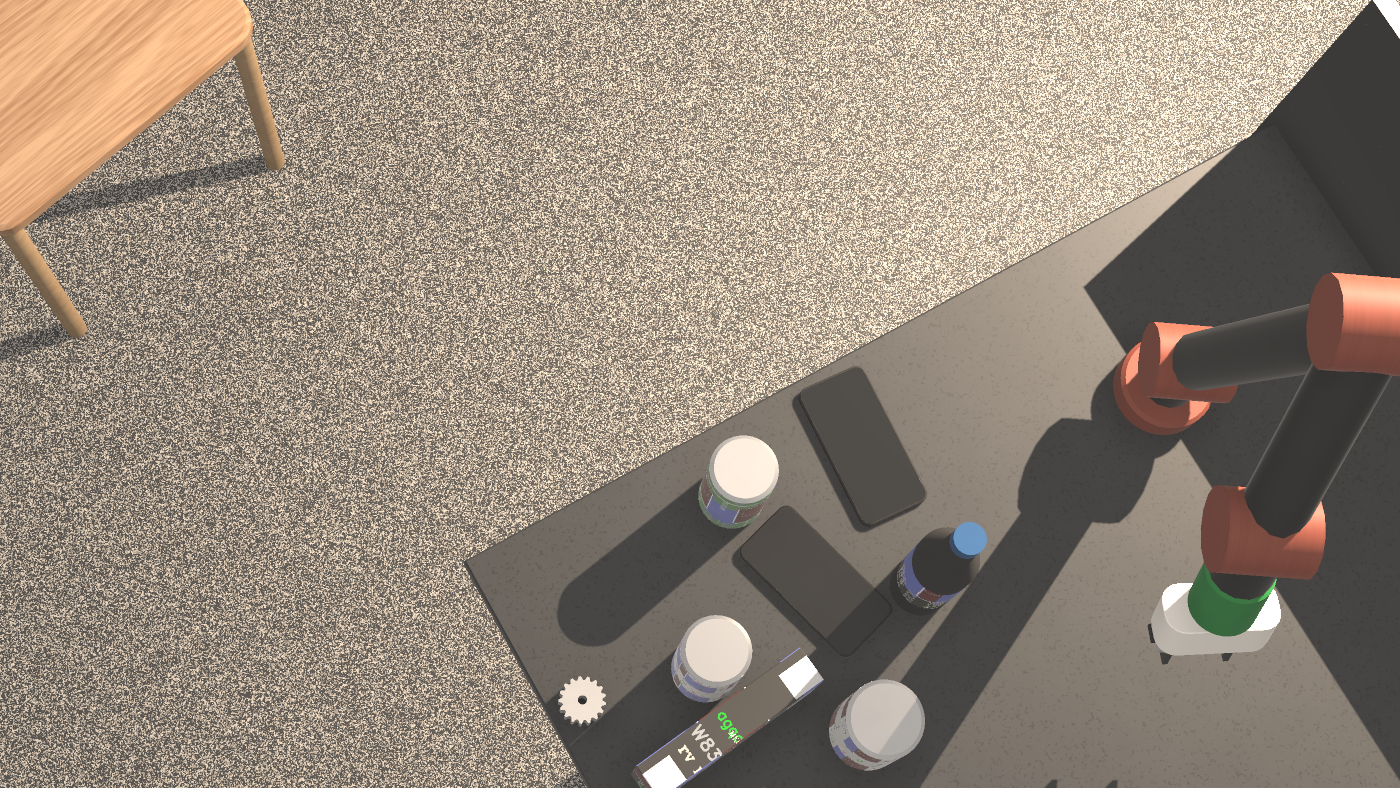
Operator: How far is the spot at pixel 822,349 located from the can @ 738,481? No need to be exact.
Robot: 1.2 metres
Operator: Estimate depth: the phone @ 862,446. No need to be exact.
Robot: 2.1 metres
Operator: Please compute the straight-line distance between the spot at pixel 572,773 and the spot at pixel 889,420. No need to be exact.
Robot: 1.0 metres
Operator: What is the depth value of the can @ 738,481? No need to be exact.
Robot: 1.9 metres
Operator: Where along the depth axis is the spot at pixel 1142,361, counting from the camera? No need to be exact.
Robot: 2.0 metres
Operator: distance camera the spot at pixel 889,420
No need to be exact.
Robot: 2.1 metres
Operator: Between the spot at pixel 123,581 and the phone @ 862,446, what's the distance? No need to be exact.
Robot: 1.3 metres
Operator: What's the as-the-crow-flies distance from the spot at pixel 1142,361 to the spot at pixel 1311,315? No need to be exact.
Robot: 0.4 metres
